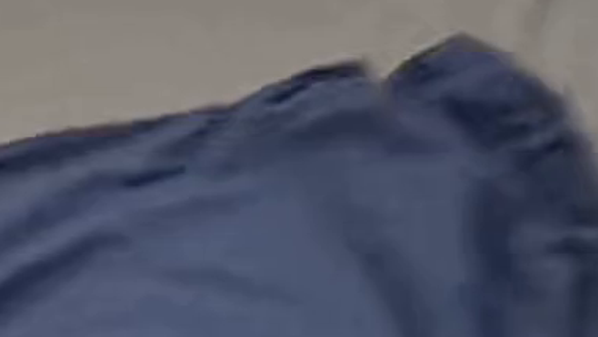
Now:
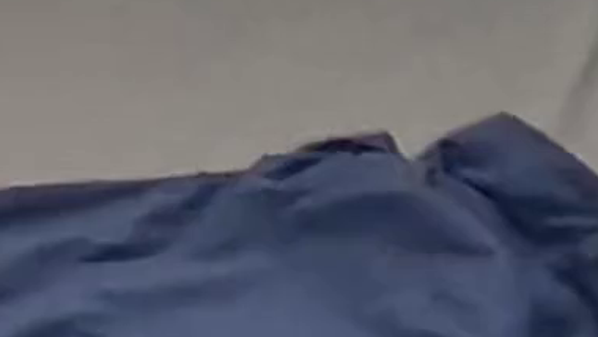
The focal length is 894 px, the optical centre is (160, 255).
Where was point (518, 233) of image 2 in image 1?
[474, 133]
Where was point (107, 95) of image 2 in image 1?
[122, 50]
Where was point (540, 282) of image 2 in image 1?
[493, 172]
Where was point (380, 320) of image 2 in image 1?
[360, 213]
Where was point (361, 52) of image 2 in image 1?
out of view
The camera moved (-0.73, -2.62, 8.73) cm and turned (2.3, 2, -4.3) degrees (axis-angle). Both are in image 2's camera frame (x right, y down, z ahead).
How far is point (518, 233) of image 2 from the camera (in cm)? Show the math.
Same point in image 1: (474, 133)
Lens distortion: too large to triangulate
Estimated depth ≈ 42.1 cm
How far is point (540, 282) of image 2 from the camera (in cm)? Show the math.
Same point in image 1: (493, 172)
Lens distortion: too large to triangulate
Estimated depth ≈ 39.2 cm
